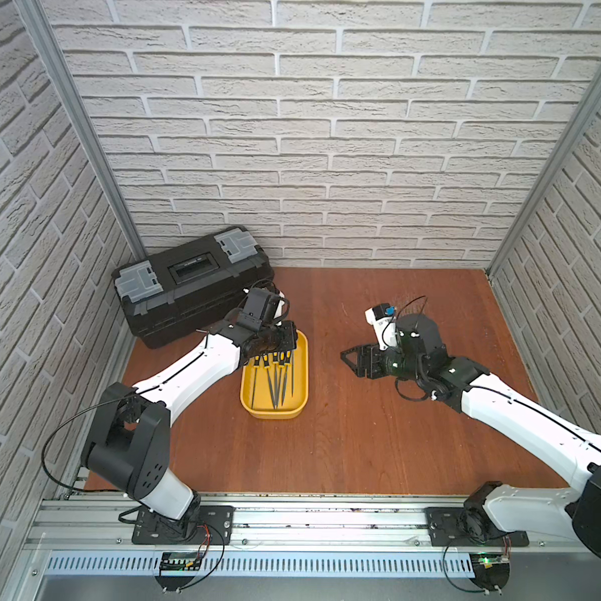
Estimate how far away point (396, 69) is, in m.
0.81
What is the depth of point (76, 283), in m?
0.89
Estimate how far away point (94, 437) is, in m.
0.46
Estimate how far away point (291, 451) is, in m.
0.86
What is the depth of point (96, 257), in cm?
97.2
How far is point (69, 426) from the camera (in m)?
0.87
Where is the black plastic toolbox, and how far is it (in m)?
(163, 295), 0.933 m
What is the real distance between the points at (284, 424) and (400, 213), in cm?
70.6
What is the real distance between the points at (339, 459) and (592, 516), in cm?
50.2
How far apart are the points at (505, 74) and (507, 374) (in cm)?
73.1
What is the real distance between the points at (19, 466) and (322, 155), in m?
0.97
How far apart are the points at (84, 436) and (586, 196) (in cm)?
137.0
